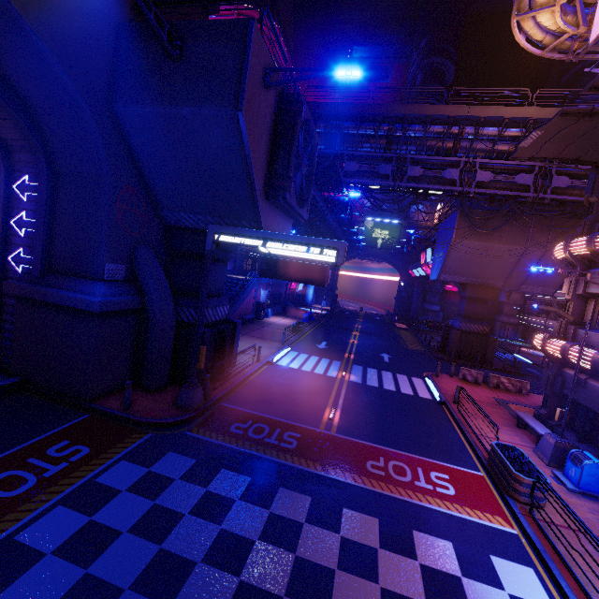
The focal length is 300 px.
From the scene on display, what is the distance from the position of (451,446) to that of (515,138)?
852 inches

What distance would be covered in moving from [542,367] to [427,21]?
6484 cm

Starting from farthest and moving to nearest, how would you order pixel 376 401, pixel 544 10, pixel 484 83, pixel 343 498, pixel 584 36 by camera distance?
pixel 484 83, pixel 584 36, pixel 544 10, pixel 376 401, pixel 343 498

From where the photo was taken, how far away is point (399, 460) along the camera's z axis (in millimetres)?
10828

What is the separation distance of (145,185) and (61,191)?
2945 mm

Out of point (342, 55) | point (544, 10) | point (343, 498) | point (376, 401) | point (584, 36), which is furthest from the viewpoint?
point (342, 55)

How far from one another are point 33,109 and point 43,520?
1246 cm

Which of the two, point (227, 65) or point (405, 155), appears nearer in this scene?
point (227, 65)

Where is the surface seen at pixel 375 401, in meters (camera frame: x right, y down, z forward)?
(4.09, 5.44, 16.05)

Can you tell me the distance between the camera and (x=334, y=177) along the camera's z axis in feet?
64.1

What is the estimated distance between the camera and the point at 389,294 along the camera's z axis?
239ft

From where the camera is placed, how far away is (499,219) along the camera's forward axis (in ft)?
83.3

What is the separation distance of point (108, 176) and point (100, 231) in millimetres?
2020

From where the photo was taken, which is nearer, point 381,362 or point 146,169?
point 146,169

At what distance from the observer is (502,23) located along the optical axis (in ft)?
212

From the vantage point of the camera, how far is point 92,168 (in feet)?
36.0

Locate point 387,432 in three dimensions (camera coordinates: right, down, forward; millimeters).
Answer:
(3772, 5688, 12773)

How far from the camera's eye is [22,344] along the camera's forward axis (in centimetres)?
1175

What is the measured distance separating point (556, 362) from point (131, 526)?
698 inches

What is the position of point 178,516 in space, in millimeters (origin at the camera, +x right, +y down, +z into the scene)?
(-2891, 5169, 7145)

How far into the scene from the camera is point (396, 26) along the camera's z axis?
228 ft

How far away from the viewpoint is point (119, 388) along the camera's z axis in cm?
1250
